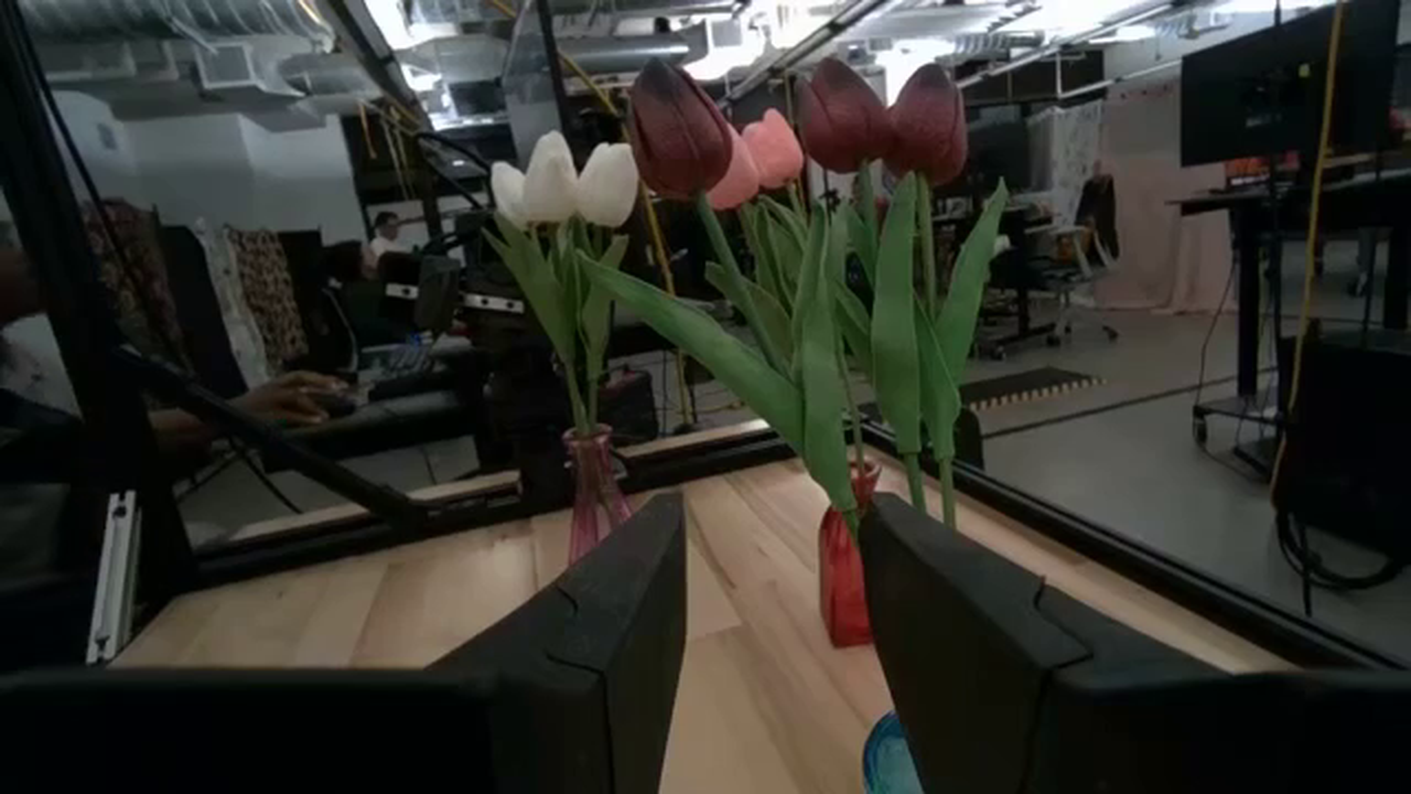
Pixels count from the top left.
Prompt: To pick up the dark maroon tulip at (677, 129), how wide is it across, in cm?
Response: 3.1 cm.

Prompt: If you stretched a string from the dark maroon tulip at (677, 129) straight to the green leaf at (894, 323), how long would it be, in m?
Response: 0.100 m.

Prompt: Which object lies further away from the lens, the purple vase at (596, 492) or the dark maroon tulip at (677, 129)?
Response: The purple vase.

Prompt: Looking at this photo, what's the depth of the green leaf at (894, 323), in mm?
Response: 254 mm.

